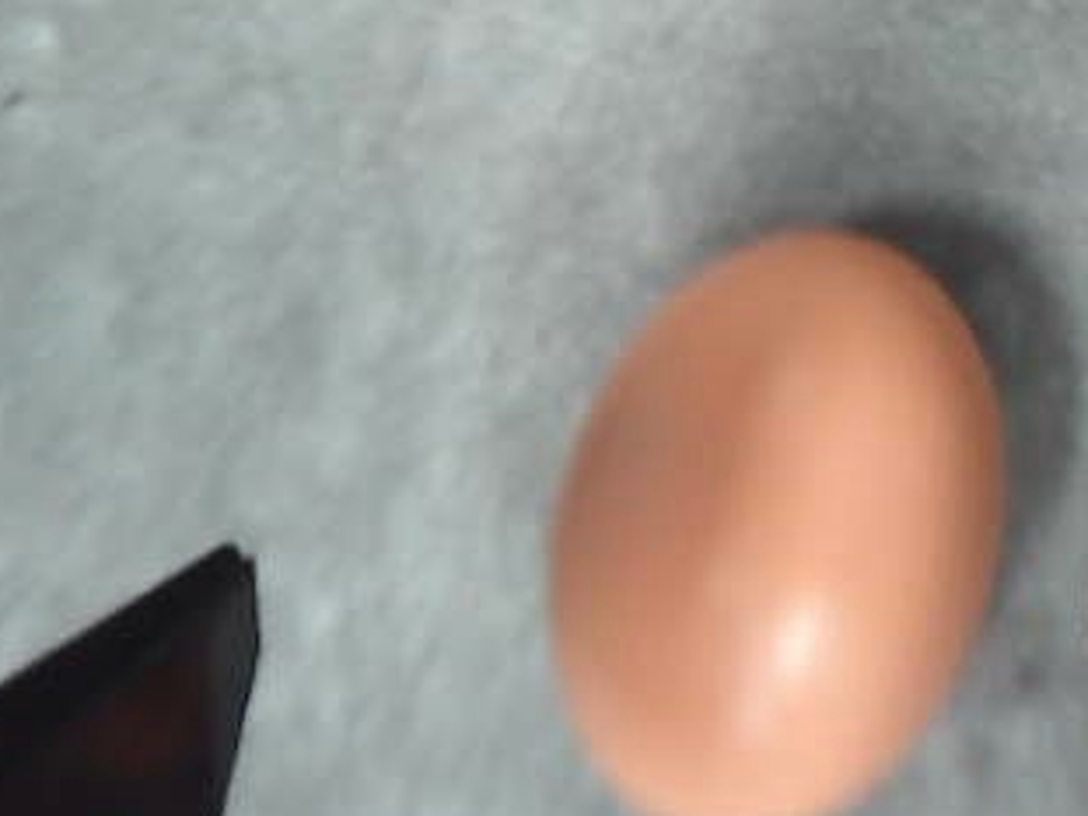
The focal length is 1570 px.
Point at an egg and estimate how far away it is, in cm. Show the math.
Location: (781, 530)
Edges: (575, 445), (979, 631)
Apparent size = √((979 − 575)² + (631 − 445)²) = 445 px
True size ≈ 4.3 cm
Depth = focal length × true size / apparent size = 1570 × 4.3 / 445 = 15.2 cm
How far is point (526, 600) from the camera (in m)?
0.18
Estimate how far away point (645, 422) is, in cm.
15.5
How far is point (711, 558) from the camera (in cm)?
14.7
